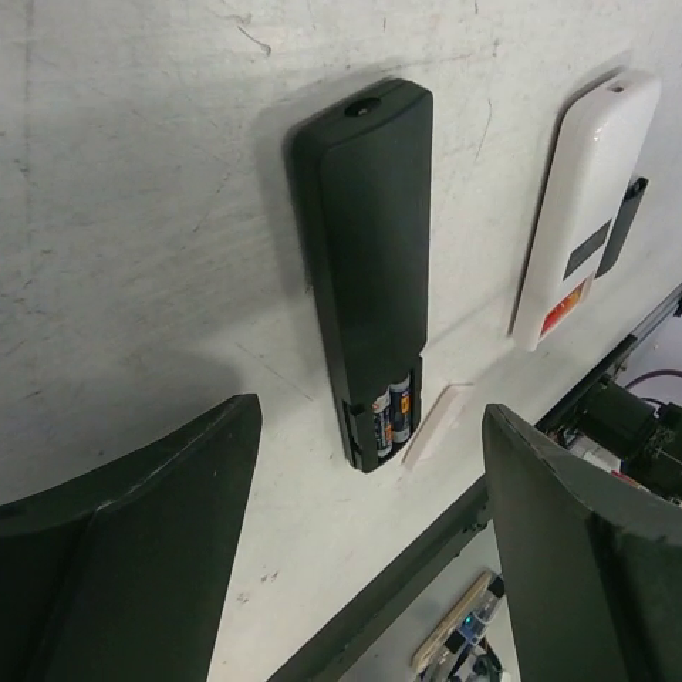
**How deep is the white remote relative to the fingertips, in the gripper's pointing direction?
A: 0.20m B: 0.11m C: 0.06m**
B

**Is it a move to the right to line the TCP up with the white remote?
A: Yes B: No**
A

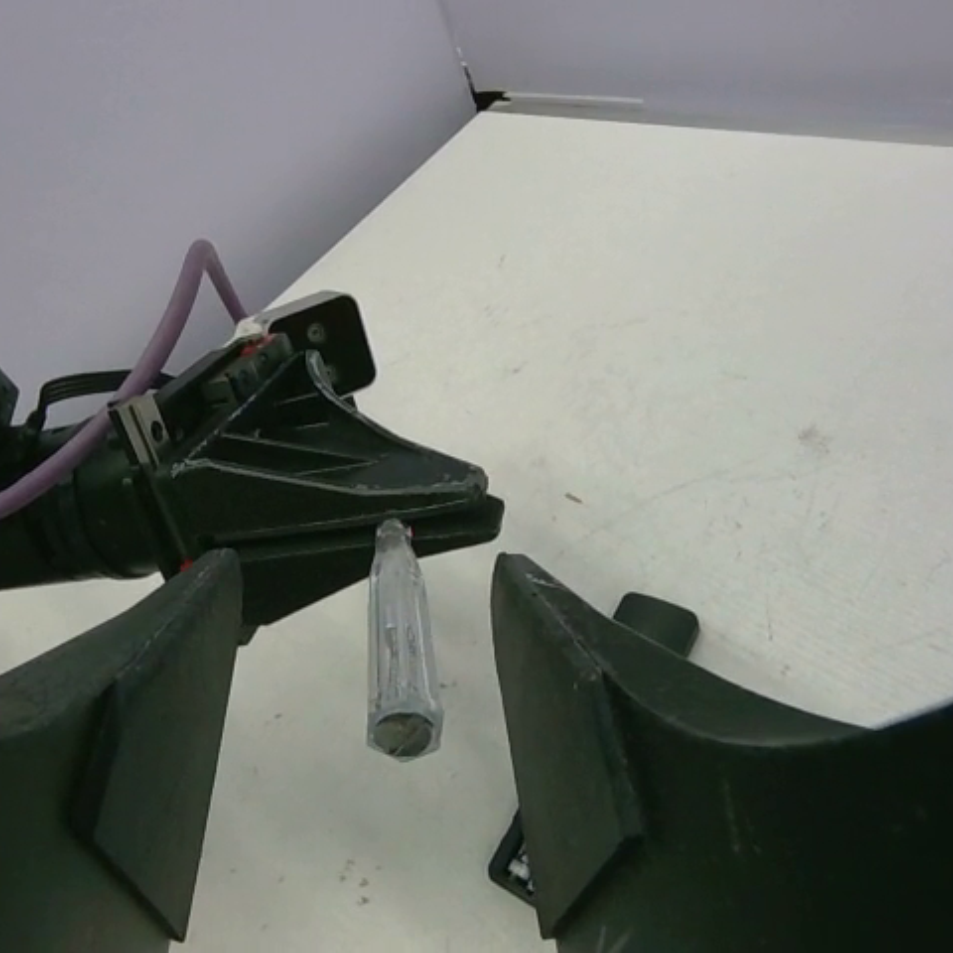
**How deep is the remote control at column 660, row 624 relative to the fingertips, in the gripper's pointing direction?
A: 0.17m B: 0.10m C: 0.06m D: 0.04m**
B

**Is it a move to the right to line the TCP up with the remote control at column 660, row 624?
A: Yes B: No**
A

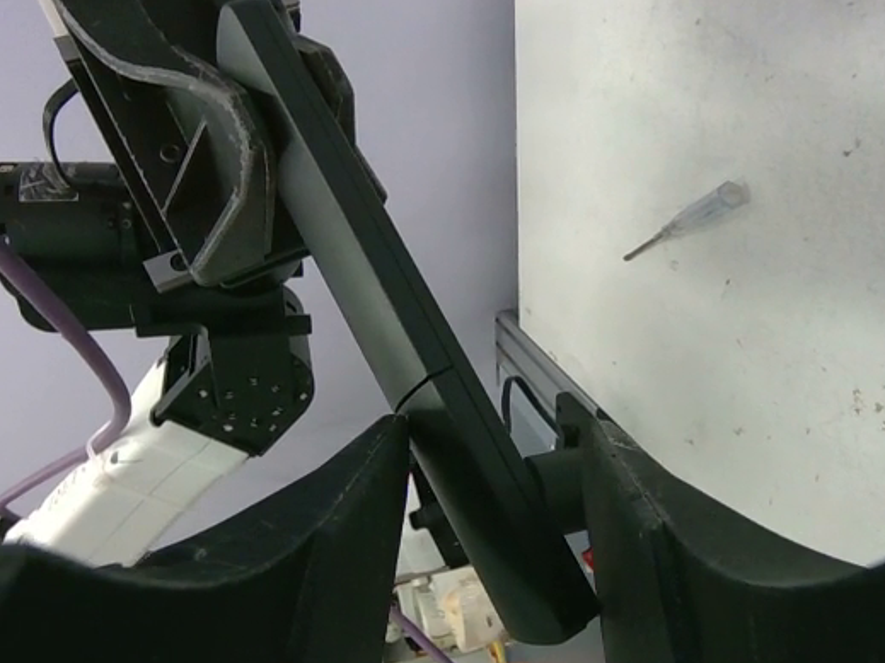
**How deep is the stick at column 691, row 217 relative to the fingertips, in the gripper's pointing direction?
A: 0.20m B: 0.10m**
A

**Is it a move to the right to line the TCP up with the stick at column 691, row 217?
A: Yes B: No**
A

